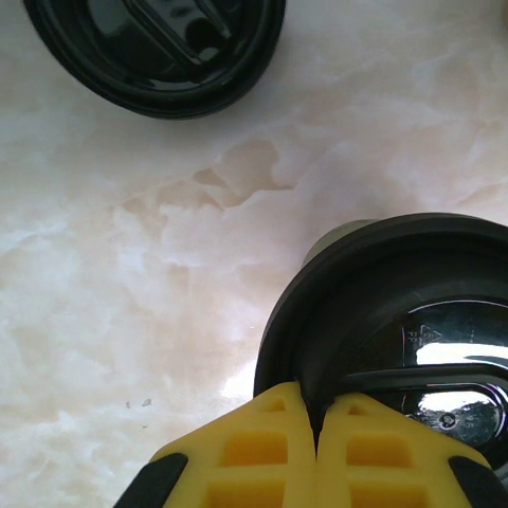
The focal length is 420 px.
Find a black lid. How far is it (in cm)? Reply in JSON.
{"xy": [165, 58], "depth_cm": 16.6}
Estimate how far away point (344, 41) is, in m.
0.184
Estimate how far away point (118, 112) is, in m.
0.185
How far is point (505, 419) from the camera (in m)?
0.094
